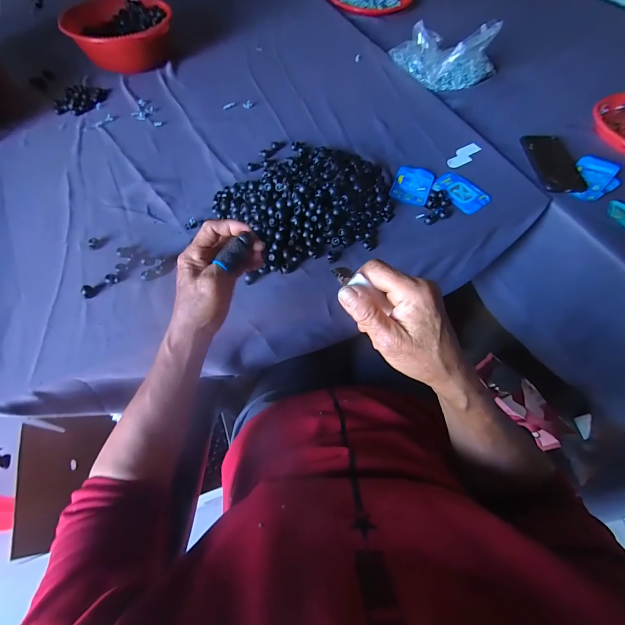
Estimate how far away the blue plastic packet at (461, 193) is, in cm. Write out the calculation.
Edge pixels: (439, 177), (481, 208)
Real size ≈ 9.4 cm
Size in the image = √((481 - 439)² + (208 - 177)²) = 52 px
Focal length ≈ 320 px
Depth = focal length × real size / size in the image = 320 × 9.4 / 52 = 57.8 cm
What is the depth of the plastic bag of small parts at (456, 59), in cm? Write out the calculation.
Edge pixels: (390, 56), (488, 56)
Real size ≈ 22.3 cm
Size in the image = 488 - 390 = 98 px
Depth = focal length × real size / size in the image = 320 × 22.3 / 98 = 72.8 cm
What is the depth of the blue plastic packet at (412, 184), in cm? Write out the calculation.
Edge pixels: (419, 168), (406, 204)
Real size ≈ 6.9 cm
Size in the image = √((419 - 406)² + (204 - 168)²) = 38 px
Depth = focal length × real size / size in the image = 320 × 6.9 / 38 = 58.1 cm
